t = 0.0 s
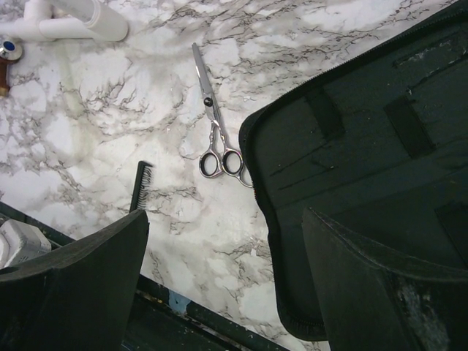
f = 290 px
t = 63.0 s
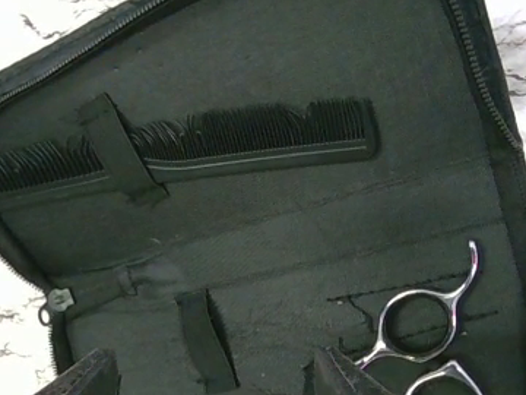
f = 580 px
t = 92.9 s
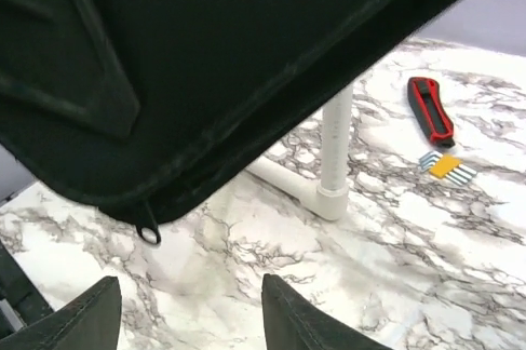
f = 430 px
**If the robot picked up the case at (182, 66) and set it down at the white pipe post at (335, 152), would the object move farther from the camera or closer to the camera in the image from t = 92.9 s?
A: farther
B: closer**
A

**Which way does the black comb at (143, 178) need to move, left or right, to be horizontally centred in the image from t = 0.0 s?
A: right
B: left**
A

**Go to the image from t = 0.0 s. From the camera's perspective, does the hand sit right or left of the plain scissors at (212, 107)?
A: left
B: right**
B

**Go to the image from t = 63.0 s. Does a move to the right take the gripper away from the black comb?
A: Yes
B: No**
B

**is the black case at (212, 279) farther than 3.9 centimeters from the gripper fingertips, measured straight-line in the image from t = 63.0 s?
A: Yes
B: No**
A

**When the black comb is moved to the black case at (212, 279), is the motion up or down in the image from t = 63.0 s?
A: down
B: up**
A

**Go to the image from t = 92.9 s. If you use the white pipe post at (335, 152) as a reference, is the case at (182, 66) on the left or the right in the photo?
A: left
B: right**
A

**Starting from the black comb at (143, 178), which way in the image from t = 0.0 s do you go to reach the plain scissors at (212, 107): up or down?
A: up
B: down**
A

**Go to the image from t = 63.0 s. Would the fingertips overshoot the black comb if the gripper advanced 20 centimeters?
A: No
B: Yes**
B

